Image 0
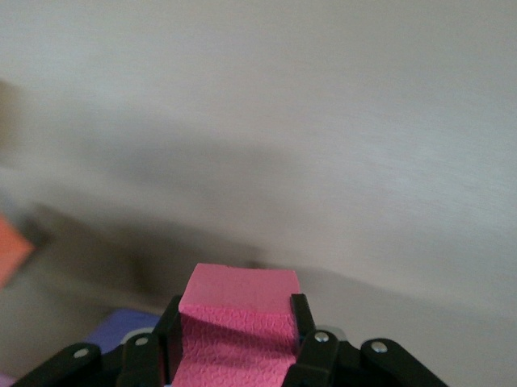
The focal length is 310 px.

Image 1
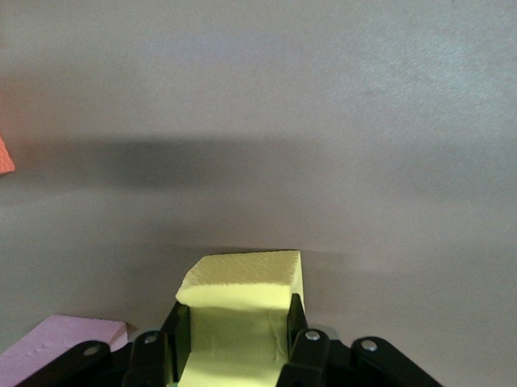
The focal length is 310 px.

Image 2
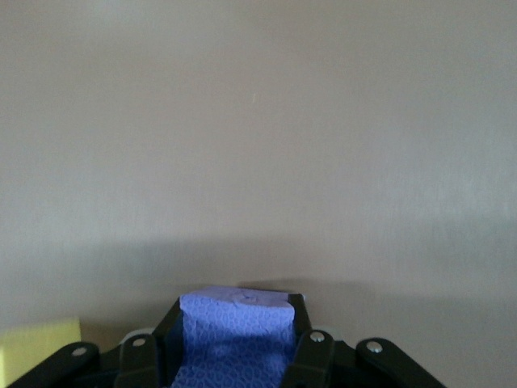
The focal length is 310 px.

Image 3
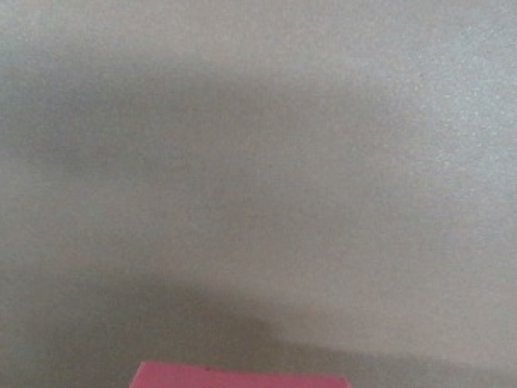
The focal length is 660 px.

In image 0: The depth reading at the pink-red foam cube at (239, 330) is 0.138 meters.
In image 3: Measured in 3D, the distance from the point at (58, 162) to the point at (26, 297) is 0.054 meters.
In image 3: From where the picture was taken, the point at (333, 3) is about 0.223 meters away.
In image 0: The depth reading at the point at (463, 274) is 0.223 meters.
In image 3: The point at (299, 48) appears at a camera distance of 0.227 meters.
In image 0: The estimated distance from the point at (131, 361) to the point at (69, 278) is 0.196 meters.
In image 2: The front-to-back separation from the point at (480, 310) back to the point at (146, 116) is 0.055 meters.
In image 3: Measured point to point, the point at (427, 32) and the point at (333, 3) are 0.033 meters apart.
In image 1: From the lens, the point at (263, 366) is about 0.131 meters away.
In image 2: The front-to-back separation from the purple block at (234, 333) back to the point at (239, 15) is 0.116 meters.
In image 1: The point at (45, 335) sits 0.211 meters from the camera.
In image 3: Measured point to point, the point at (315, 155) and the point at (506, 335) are 0.093 meters apart.
